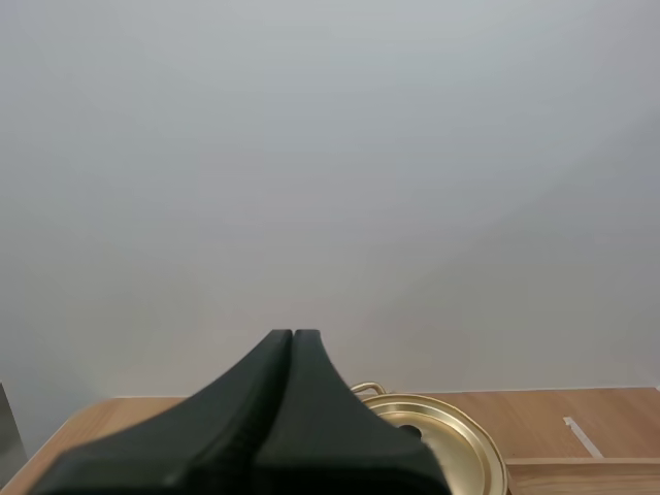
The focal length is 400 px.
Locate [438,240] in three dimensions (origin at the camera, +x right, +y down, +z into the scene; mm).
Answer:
(138, -1, 536)

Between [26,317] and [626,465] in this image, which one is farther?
[26,317]

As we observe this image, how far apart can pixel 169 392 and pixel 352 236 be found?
1.170 feet

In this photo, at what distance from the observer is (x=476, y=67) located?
18.61 inches

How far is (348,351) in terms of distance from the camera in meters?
0.580

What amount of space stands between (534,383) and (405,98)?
45.9cm

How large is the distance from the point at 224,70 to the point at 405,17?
8.53 inches

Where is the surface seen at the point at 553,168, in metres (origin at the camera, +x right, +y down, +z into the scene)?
(0.279, -0.094, 0.511)

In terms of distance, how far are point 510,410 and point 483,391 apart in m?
0.048

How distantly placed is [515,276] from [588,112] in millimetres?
226

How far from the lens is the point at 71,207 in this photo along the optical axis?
507 millimetres

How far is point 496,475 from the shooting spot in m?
0.369

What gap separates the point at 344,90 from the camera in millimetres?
476

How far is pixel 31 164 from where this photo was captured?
0.490 meters

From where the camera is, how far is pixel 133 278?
0.539 metres

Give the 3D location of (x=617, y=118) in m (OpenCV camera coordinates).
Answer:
(0.351, -0.154, 0.496)

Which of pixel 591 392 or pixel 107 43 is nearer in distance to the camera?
pixel 107 43

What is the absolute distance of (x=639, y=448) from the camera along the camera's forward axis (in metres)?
0.496

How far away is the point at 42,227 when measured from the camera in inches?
20.21

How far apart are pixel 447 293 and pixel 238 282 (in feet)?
0.939
